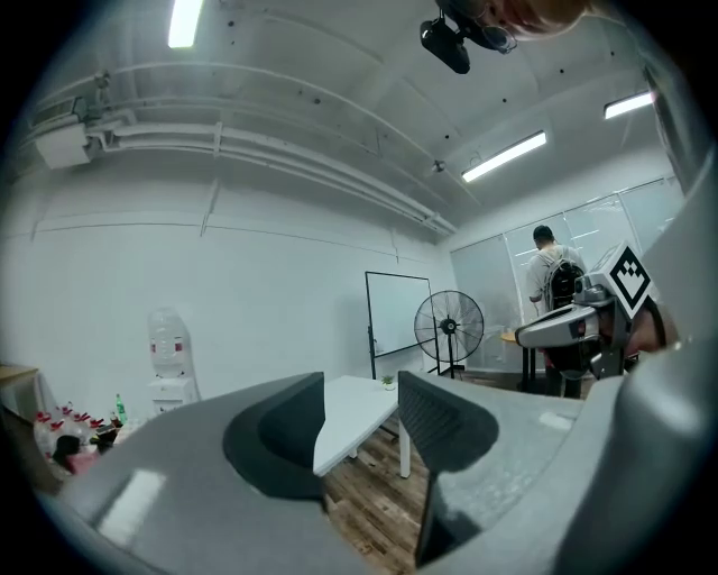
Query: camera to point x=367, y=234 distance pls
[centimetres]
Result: roughly 223.1 cm
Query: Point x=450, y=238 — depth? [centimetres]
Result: roughly 301.3 cm
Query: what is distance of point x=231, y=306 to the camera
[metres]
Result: roughly 1.195 m
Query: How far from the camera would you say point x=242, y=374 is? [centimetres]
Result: roughly 113.4 cm
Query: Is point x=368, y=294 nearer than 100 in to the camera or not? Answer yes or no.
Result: yes
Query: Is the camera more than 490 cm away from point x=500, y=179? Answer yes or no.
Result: no
